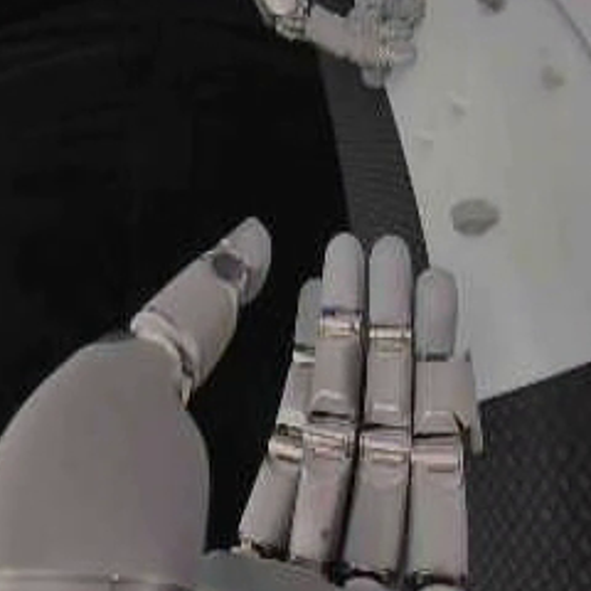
Measured from the camera, the spot at 429,193 is 257 mm away.
The distance from the camera to the spot at 166,107 comes out to 791 mm.
The distance from the camera to the spot at 419,173 is 269 mm.
Seen from the camera, of the spot at 121,146 and the spot at 304,97 the further one is the spot at 304,97.
The distance from the camera to the spot at 99,294 is 588 mm.
